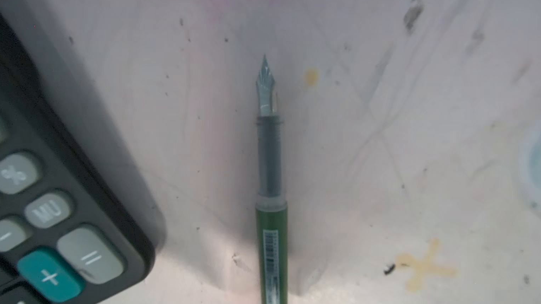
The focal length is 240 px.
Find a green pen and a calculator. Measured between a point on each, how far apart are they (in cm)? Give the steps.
Green pen: at (272, 205), depth: about 8.5 cm
Calculator: at (39, 245), depth: about 9.3 cm
Offset in the image plane: about 9.2 cm
Depth offset = 9.3 - 8.5 = 0.8 cm
Straight-line distance = sqrt(offset in the image plane^2 + depth offset^2) = sqrt(9.2^2 + 0.8^2) = 9.2 cm
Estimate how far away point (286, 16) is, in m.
0.075
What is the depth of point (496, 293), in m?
0.095
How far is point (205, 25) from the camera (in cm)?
7.8
